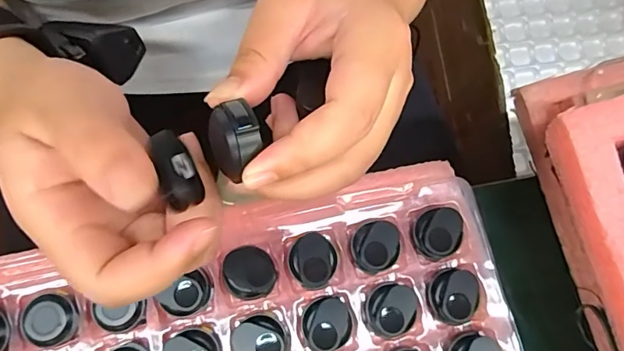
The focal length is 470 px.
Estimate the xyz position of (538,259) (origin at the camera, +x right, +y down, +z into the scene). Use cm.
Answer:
(15.2, 5.6, 31.4)

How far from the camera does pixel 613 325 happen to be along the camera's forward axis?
22.1cm

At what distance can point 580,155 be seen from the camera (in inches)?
8.77

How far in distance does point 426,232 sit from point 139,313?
16.9 centimetres

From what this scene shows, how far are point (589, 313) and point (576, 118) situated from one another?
0.138m

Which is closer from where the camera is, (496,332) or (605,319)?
(605,319)

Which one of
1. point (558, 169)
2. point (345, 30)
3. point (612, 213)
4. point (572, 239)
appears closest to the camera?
point (345, 30)

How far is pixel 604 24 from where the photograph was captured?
80.2 cm

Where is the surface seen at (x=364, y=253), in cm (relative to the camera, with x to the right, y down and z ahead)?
(2.9, 4.4, 26.1)

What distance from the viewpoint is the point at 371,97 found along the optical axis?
0.530 feet

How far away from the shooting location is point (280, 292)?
26.7 cm

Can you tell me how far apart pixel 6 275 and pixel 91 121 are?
0.168 m

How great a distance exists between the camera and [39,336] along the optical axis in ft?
0.840

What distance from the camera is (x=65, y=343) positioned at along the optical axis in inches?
10.21

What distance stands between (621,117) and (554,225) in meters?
0.103

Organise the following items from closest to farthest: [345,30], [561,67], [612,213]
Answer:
[345,30]
[612,213]
[561,67]

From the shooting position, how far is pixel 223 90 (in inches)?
6.80

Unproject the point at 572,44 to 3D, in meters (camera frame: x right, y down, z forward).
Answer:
(0.444, -0.222, 0.799)

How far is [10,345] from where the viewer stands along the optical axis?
256 mm

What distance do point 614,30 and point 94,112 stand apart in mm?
901

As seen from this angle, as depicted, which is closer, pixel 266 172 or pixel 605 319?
pixel 266 172

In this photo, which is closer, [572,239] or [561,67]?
[572,239]
